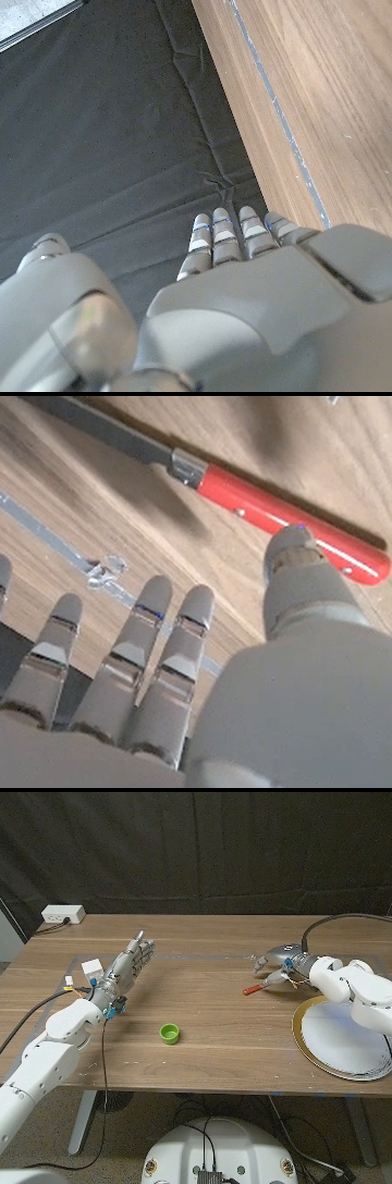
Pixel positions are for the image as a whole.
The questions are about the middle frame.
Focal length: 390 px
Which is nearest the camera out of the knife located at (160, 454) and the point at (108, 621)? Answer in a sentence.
Of the two, the knife located at (160, 454) and the point at (108, 621), the one nearest the camera is the knife located at (160, 454).
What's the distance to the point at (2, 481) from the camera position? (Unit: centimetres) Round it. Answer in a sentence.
In this image, the depth of the point at (2, 481) is roughly 22 cm.
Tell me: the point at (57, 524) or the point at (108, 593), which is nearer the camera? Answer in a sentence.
For the point at (57, 524) versus the point at (108, 593), closer to the camera is the point at (57, 524).
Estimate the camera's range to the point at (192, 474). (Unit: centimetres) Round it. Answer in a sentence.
The estimated depth of the point at (192, 474) from the camera is 16 cm.
